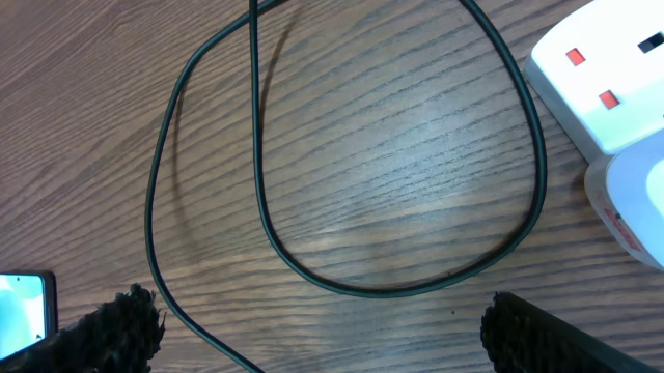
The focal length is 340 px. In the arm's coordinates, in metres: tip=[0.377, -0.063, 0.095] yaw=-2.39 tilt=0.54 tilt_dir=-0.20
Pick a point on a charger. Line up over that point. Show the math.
Charger: pixel (593, 68)
Going straight down, the gripper lands at: (390, 247)
Offset right in the image ~ 0.088 m
Offset up in the image ~ 0.084 m
Image right, in the arm's axes = (cos(yaw), sin(yaw)) = (cos(-2.39), sin(-2.39)) = (-0.731, -0.683)
Image up, in the arm's axes = (-sin(yaw), cos(yaw)) = (0.683, -0.731)
Move = offset right * image right + offset up * image up = 0.088 * (-0.731, -0.683) + 0.084 * (0.683, -0.731) = (-0.007, -0.122) m
Goal = tip + move = (0.377, -0.063) + (-0.007, -0.122) = (0.370, -0.185) m
Length of the move = sqrt((-0.007)**2 + (-0.122)**2) = 0.122 m
Lined up before the move (within 0.02 m)? 0.122 >= 0.02, so no
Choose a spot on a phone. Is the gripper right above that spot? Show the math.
Phone: pixel (28, 307)
Going straight down, the gripper lands at: (390, 247)
Offset right in the image ~ -0.321 m
Offset up in the image ~ -0.074 m
Image right, in the arm's axes = (cos(yaw), sin(yaw)) = (cos(-2.39), sin(-2.39)) = (-0.731, -0.683)
Image up, in the arm's axes = (-sin(yaw), cos(yaw)) = (0.683, -0.731)
Move = offset right * image right + offset up * image up = -0.321 * (-0.731, -0.683) + (-0.074) * (0.683, -0.731) = (0.184, 0.273) m
Goal = tip + move = (0.377, -0.063) + (0.184, 0.273) = (0.561, 0.210) m
Length of the move = sqrt(0.184**2 + 0.273**2) = 0.329 m
Lined up (within 0.02 m)? 0.329 >= 0.02, so no
